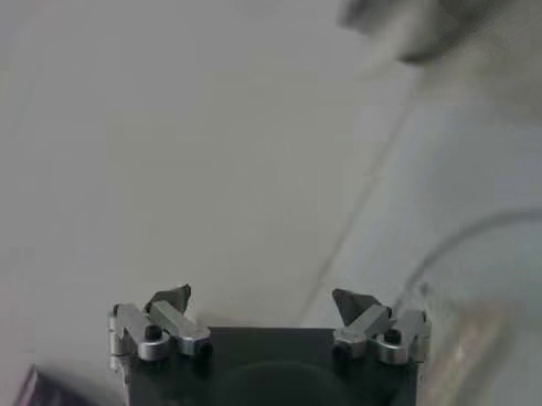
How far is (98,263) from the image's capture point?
2.224ft

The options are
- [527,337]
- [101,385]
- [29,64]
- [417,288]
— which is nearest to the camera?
[527,337]

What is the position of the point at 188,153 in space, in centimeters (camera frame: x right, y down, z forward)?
(-15.4, -9.0, 66.3)

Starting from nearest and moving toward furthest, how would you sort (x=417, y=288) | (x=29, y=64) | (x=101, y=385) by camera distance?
(x=417, y=288) < (x=29, y=64) < (x=101, y=385)

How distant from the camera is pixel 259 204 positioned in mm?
689

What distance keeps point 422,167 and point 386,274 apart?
15.4 centimetres

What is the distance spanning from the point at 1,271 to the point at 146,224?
0.975ft

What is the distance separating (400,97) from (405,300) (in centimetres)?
35.9

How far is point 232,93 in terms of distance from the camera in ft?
2.142

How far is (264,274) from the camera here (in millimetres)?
712

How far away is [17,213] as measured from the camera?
648mm

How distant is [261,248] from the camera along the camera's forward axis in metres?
0.703

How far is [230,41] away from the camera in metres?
0.638

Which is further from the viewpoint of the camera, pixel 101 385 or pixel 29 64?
pixel 101 385

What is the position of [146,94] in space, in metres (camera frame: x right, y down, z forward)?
(-0.225, -0.195, 0.639)

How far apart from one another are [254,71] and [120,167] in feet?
0.985

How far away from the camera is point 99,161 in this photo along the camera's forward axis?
2.130ft

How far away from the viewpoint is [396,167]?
57.3 cm

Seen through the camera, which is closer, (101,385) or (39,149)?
(39,149)

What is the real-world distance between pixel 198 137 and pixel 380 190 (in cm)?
33.2

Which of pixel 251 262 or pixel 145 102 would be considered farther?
pixel 251 262

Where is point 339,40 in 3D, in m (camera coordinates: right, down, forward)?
(0.121, -0.290, 0.656)

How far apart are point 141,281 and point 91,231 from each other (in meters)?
0.137
